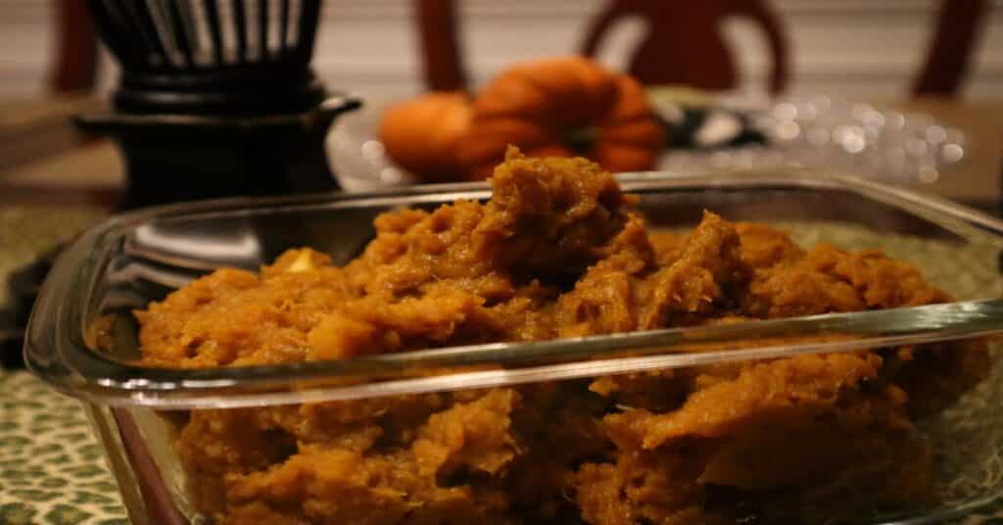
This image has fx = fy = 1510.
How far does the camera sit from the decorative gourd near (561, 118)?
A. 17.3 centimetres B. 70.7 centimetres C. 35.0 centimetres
B. 70.7 centimetres

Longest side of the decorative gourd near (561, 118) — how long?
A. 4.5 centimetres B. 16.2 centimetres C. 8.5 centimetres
C. 8.5 centimetres

